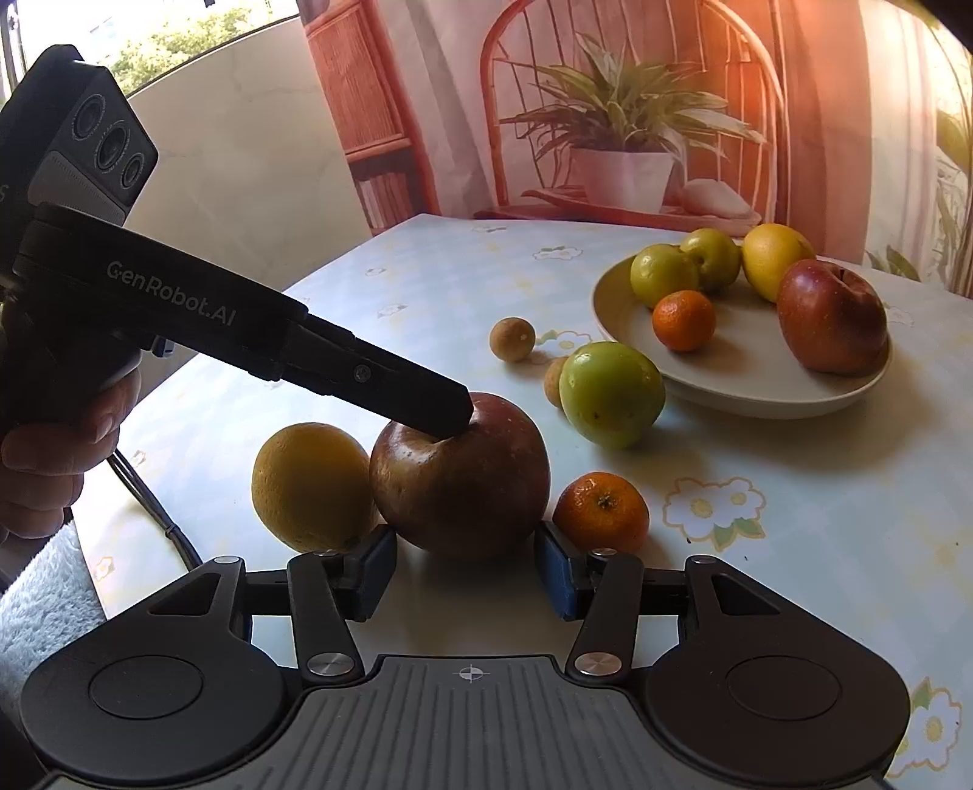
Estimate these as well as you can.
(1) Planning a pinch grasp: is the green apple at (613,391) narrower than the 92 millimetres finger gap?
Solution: Yes.
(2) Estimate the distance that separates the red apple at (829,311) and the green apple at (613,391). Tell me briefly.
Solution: Close to 124 millimetres.
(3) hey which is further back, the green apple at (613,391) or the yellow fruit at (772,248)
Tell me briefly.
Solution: Looks like the yellow fruit.
